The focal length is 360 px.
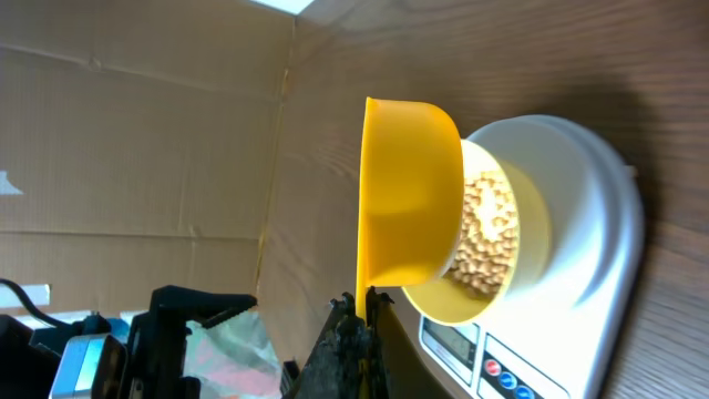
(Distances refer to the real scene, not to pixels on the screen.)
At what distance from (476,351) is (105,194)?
880 millimetres

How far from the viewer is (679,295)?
0.19m

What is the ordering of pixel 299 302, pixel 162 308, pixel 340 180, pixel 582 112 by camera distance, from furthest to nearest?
pixel 299 302 → pixel 340 180 → pixel 162 308 → pixel 582 112

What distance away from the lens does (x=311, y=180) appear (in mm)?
703

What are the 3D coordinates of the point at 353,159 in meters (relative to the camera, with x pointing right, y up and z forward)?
(0.004, 0.058, 0.544)

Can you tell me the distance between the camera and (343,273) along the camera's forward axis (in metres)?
0.54

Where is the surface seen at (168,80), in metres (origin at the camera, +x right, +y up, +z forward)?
(-0.427, 0.275, 0.838)

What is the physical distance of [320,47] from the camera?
728 mm

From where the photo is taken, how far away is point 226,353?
3.480 ft

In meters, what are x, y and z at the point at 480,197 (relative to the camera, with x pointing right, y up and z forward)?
(0.093, 0.000, 0.260)

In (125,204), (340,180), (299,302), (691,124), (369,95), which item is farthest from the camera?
(125,204)

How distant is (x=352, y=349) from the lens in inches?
2.79

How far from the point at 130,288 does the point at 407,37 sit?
894 millimetres

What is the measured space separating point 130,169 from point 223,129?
234mm

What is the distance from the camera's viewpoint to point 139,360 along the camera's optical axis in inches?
11.36

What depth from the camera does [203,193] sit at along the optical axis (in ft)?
3.03

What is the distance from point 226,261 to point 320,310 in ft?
1.58

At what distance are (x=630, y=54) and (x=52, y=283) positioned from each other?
1.11m

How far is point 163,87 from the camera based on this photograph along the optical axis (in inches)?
32.93

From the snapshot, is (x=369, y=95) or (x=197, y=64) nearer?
(x=369, y=95)

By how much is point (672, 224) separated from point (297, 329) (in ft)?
2.07

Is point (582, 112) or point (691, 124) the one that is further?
point (582, 112)

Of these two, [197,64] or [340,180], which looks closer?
[340,180]
